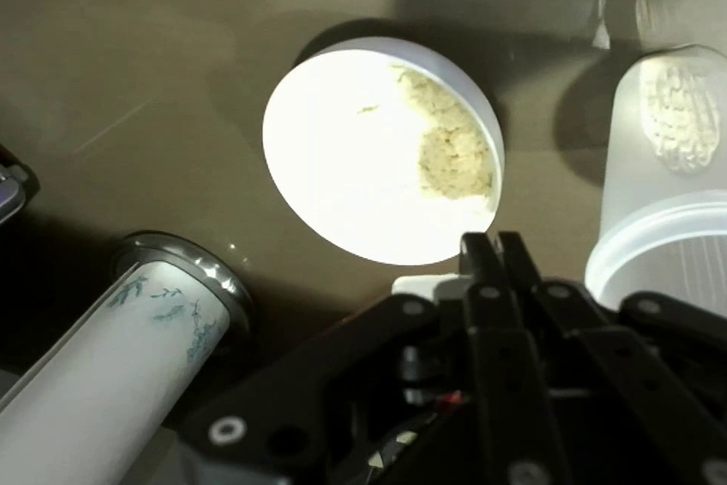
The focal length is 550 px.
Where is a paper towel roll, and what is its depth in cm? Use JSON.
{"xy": [66, 436], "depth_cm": 46.0}
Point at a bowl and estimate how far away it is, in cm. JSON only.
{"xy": [394, 227], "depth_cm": 39.0}
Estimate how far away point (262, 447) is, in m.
0.08
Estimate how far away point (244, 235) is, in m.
0.55
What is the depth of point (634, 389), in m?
0.09
